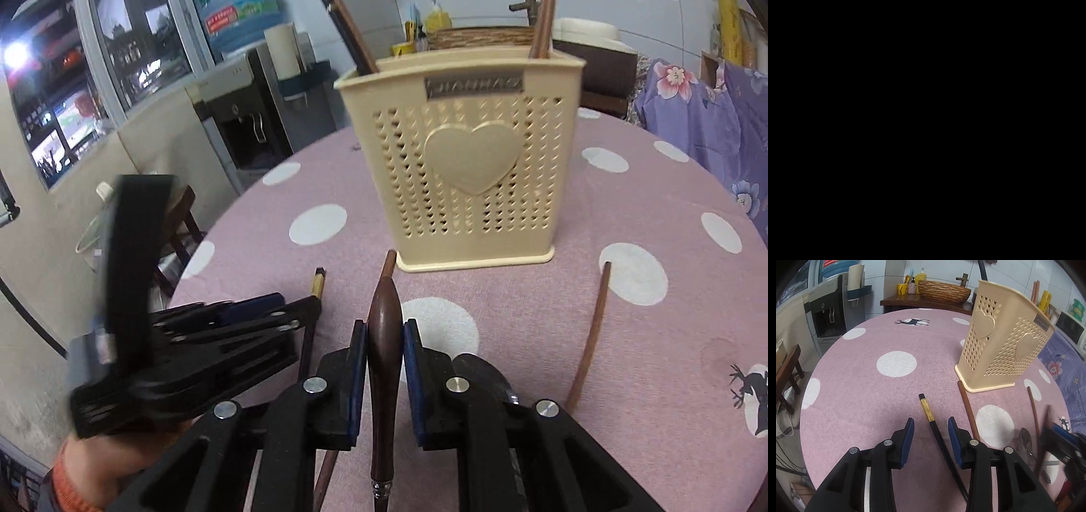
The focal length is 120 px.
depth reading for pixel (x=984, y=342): 4.9 in
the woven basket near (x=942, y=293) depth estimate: 21.4 in
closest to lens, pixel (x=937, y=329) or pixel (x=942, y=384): pixel (x=942, y=384)
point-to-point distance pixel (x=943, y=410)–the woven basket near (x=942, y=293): 28.7 in
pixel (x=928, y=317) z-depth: 14.4 in
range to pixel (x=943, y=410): 6.1 in
